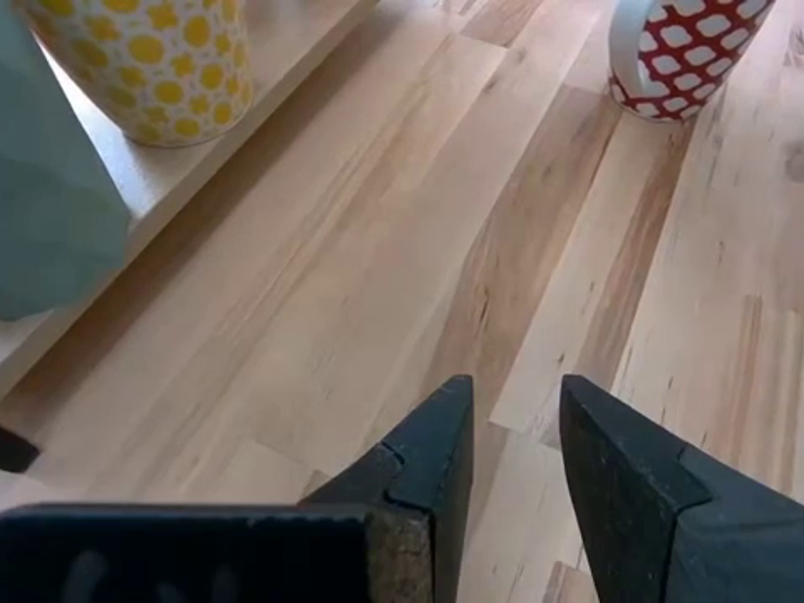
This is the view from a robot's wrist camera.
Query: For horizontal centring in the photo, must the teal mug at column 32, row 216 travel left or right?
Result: right
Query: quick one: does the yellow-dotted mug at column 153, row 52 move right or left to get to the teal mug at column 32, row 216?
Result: left
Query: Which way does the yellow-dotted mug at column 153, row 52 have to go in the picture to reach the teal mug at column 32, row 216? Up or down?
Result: down
